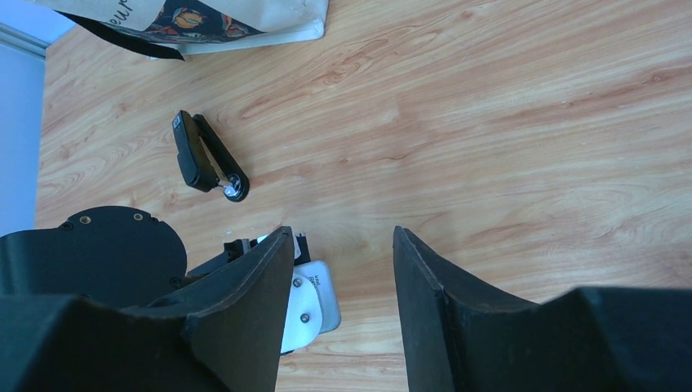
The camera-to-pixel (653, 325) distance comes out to 0.032 metres.
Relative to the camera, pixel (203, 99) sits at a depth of 0.493 metres.
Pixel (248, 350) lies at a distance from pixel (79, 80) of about 0.816 metres.
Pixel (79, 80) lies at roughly 0.679 metres from the camera.
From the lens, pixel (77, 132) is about 0.653 metres away.
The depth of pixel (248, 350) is 0.082 metres.
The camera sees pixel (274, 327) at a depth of 0.110 metres.
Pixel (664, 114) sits 0.250 metres from the camera.
